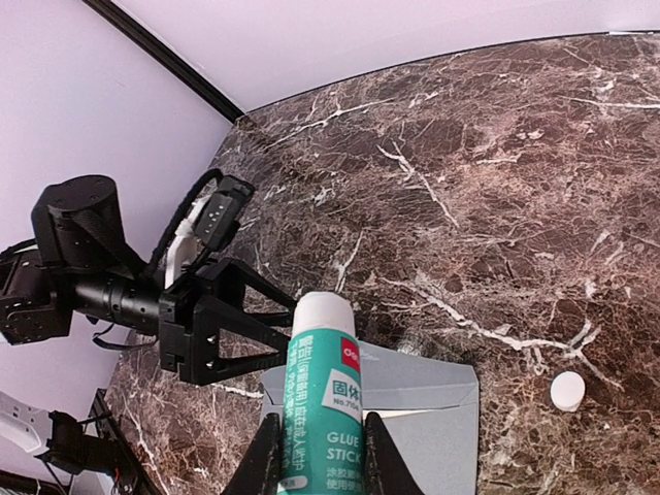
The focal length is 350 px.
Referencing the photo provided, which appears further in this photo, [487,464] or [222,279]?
[222,279]

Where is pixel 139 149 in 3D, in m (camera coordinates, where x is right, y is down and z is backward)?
(-0.393, -0.215, -0.680)

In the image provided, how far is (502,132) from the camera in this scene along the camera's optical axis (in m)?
0.32

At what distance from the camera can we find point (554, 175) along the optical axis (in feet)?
0.86

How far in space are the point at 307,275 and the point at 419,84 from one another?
297 mm

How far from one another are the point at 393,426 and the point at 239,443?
18.2cm

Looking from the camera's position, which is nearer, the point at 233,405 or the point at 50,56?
the point at 233,405

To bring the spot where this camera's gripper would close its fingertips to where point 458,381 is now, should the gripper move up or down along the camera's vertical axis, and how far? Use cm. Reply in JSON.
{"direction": "down", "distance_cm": 4.9}

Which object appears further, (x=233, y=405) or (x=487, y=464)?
(x=233, y=405)

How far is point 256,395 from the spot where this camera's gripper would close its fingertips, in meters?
0.29

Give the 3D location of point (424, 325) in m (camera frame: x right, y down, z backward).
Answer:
(0.087, 0.065, -0.282)

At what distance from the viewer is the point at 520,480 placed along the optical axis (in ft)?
0.58

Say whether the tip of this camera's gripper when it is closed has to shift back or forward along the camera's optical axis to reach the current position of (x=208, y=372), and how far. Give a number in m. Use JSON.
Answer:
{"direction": "forward", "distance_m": 0.142}

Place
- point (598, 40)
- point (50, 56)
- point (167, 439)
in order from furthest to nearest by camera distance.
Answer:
point (50, 56) > point (167, 439) > point (598, 40)

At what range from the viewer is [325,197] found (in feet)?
1.44

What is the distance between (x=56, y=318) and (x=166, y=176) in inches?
22.08

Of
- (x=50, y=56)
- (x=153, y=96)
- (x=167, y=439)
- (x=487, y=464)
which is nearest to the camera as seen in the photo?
(x=487, y=464)

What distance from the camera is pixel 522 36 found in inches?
14.45

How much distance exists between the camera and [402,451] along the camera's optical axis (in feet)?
0.79

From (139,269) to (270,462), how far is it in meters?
0.24

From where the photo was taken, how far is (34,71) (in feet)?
1.58

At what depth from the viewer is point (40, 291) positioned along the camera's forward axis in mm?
224

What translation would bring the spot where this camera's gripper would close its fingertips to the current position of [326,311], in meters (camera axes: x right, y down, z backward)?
(0.001, -0.032, -0.018)

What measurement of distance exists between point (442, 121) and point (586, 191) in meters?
0.19

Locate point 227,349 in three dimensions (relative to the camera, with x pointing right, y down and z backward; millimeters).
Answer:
(-117, 127, -423)

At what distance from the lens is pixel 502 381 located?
8.69 inches

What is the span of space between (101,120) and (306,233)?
0.54 m
